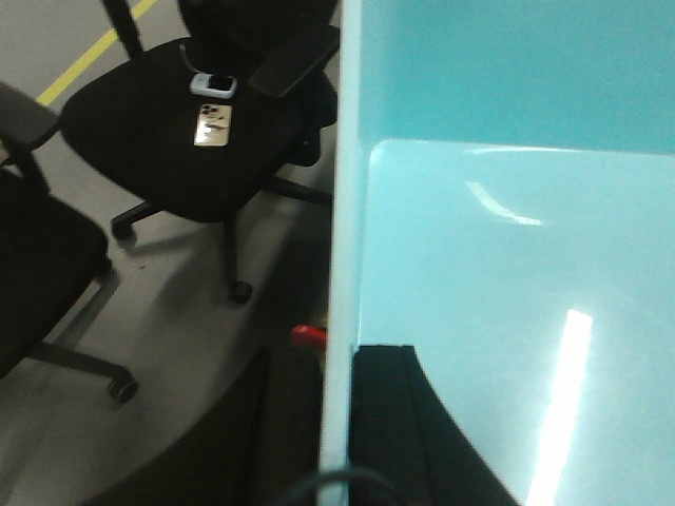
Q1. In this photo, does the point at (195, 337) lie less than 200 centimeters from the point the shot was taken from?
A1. Yes.

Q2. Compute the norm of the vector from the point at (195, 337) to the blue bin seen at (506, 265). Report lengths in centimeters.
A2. 125.0 centimeters.

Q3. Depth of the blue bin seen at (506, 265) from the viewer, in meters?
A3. 0.211 meters.

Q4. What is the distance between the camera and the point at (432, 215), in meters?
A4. 0.221 meters.

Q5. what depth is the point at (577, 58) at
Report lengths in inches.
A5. 8.1 inches.

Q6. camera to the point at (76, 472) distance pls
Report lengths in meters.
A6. 1.184 meters.

